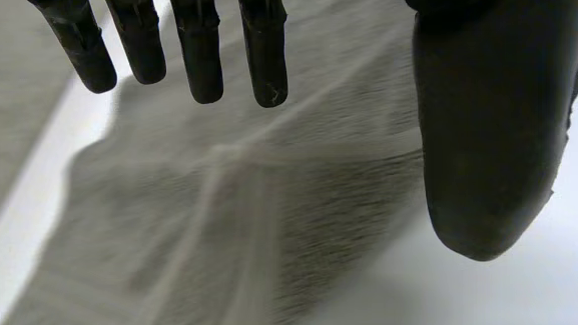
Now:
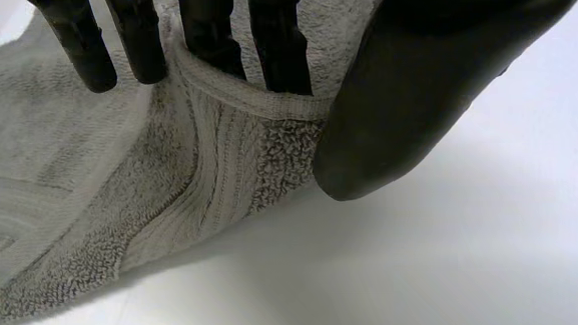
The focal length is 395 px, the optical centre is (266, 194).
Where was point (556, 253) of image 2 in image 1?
out of view
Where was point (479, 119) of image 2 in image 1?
[571, 224]
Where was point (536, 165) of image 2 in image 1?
out of view
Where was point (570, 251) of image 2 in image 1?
out of view
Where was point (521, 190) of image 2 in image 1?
out of view
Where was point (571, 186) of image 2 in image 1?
out of view
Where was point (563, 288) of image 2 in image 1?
out of view
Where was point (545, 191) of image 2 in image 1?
out of view
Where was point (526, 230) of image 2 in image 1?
out of view
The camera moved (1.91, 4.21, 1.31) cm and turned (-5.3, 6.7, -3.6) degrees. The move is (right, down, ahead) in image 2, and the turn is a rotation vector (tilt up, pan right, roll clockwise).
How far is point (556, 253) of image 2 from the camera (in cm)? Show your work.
Same point in image 1: out of view, so can't triangulate
Depth ≈ 15.7 cm
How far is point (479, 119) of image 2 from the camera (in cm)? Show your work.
Same point in image 1: (571, 224)
Lens distortion: small
Without the rotation = (571, 224) rotated by (5.3, -6.7, 3.6) degrees = (501, 203)
Parallax in y = 203 − 119 = 84 px
Pixels from centre = 203 − 194 = 9 px
Depth = (focal length × move down − pixels from centre × move ahead) ÷ parallax = (395 × 4.21 − 9 × 1.31) ÷ 84 = (1662.95 − 11.79) ÷ 84 = 1651.16 ÷ 84 = 19.7 cm
